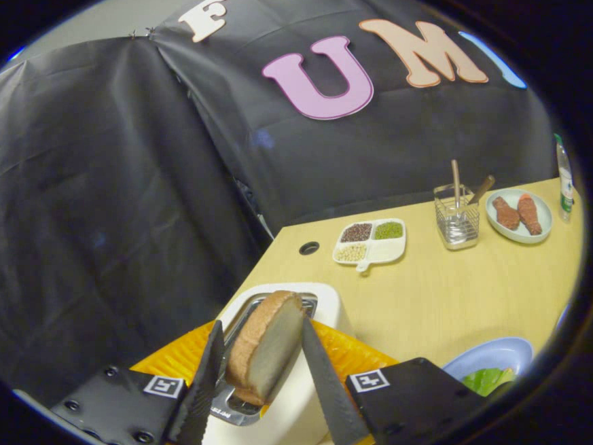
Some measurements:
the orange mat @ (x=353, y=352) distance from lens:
0.090 m
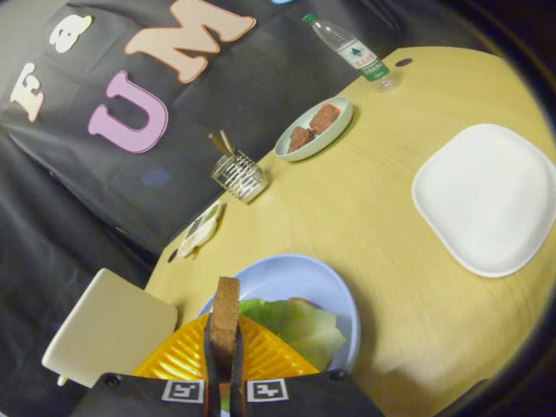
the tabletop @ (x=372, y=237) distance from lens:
0.221 m
